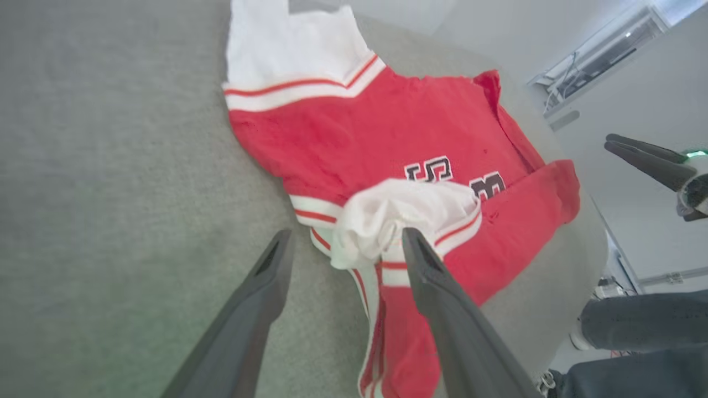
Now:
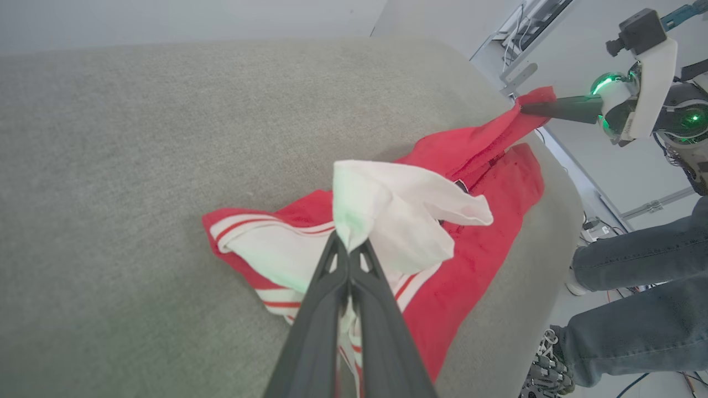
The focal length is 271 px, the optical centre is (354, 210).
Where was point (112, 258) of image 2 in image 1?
[159, 127]
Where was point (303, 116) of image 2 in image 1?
hidden
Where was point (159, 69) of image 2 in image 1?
out of view
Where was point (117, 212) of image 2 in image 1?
[174, 91]
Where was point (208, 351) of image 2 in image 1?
[230, 241]
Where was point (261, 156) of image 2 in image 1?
hidden
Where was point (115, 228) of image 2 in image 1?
[169, 103]
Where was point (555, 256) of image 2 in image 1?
[576, 284]
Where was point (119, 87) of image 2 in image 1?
out of view
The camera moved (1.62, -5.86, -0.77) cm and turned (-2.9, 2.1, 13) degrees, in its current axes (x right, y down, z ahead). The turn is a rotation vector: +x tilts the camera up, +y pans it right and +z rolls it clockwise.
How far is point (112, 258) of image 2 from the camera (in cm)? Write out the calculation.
Match in image 1: (159, 127)
Lens distortion: too large to triangulate
Depth ≈ 15.8 cm
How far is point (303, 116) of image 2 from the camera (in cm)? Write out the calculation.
Match in image 1: hidden, so can't triangulate
Depth ≈ 30.0 cm
